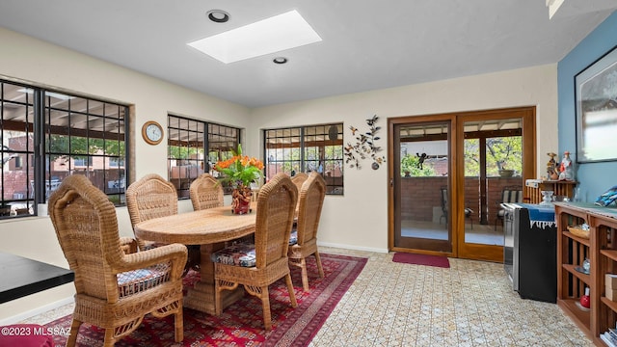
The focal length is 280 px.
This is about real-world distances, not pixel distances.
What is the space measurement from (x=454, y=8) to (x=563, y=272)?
2353mm

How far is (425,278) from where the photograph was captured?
3055 millimetres

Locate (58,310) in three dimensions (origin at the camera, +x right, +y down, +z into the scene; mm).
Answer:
(-2211, 1214, 2461)

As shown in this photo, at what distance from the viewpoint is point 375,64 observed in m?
3.09

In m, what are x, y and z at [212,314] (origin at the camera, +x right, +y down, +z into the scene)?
(-0.79, 1.16, 2.28)

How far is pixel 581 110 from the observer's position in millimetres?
2561

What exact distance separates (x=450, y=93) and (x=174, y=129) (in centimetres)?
373

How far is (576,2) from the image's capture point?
182cm

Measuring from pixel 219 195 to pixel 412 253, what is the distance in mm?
2802

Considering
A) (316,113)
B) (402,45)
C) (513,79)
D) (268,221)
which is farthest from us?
(316,113)

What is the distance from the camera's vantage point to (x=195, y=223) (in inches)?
90.9

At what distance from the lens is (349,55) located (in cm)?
285

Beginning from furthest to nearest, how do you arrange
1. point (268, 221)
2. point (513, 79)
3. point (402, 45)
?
point (513, 79) > point (402, 45) > point (268, 221)

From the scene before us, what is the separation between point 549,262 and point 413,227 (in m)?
1.69

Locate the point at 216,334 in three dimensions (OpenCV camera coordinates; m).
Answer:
(-0.66, 1.16, 2.01)

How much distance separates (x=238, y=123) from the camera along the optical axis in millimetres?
4805

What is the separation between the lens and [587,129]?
2455 millimetres

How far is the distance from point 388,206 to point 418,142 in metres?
1.02

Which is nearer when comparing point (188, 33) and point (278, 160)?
point (188, 33)

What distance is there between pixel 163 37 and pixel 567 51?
388 cm

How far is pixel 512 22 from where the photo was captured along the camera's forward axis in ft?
7.30

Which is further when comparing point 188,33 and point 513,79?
point 513,79

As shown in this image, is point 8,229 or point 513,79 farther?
point 513,79
